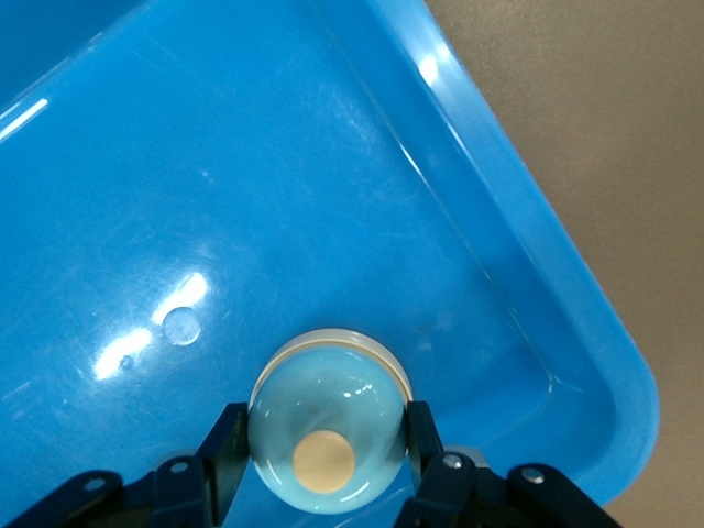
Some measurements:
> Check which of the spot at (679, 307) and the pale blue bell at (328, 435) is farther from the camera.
The spot at (679, 307)
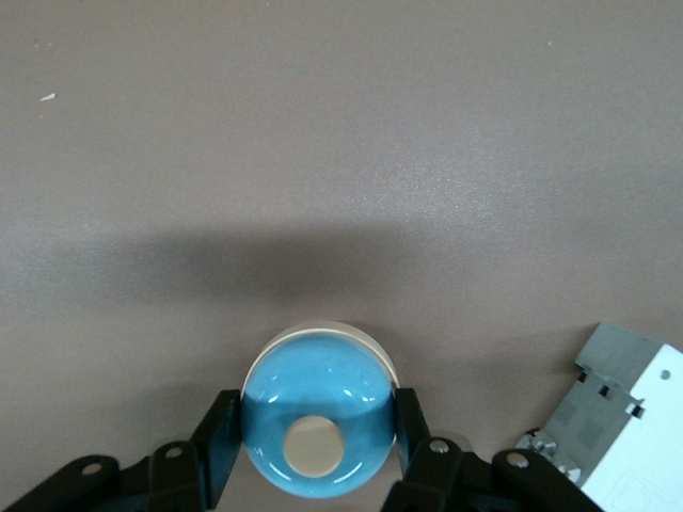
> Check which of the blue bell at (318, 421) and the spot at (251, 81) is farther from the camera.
The spot at (251, 81)
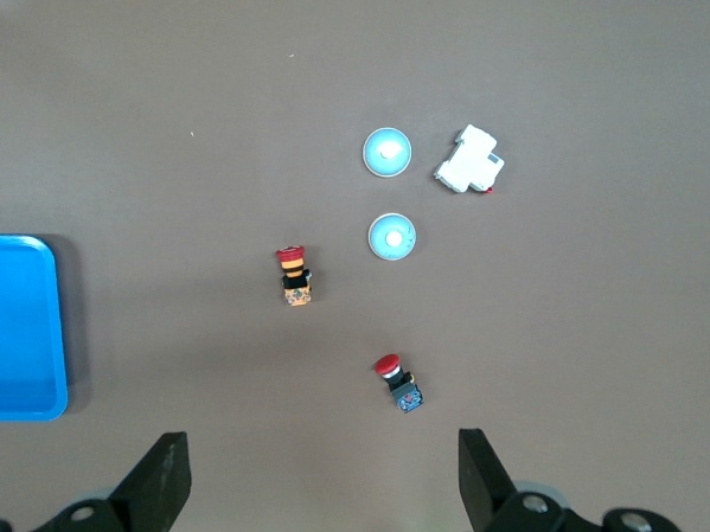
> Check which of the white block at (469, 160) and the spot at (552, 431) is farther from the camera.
The spot at (552, 431)
